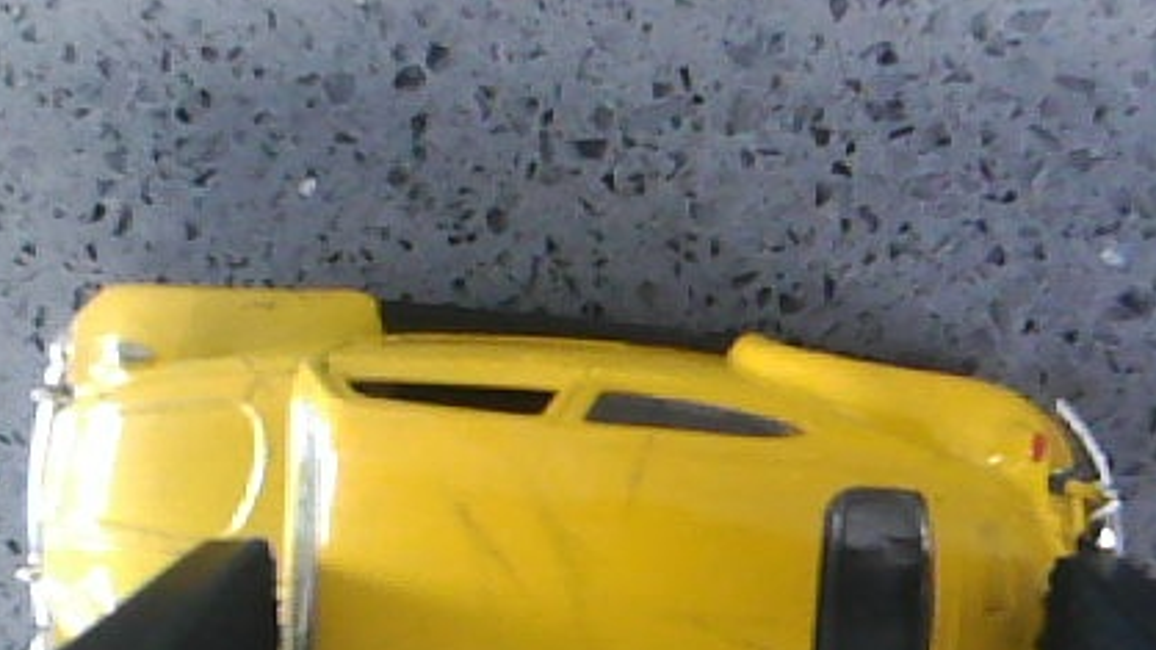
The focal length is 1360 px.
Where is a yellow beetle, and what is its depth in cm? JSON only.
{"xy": [609, 585], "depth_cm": 10.3}
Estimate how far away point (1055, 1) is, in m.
0.14
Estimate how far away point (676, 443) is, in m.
0.11
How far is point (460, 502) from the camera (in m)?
0.10
